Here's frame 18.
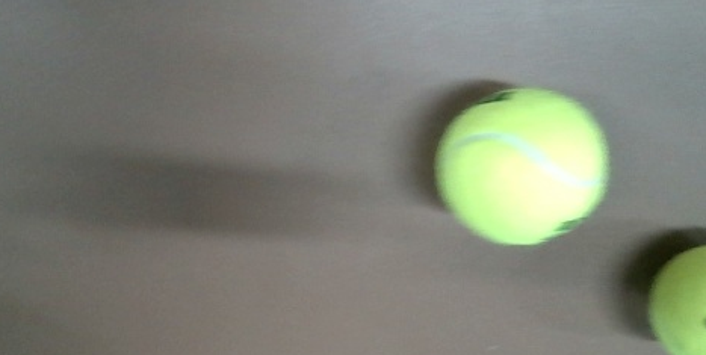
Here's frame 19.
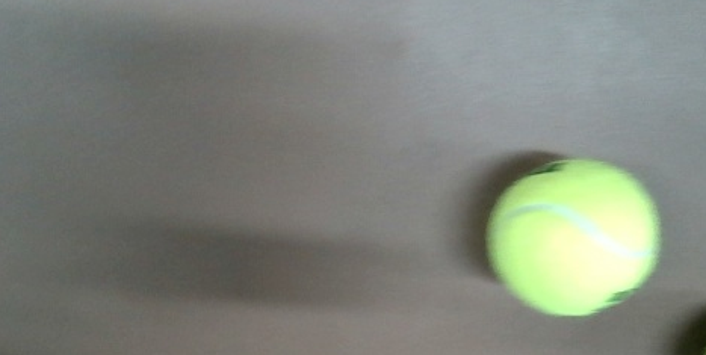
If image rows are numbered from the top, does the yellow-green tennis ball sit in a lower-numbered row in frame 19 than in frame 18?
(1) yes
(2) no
2
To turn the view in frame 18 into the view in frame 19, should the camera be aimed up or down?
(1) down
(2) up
2
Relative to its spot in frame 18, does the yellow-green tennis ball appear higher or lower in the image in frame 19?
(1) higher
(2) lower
2
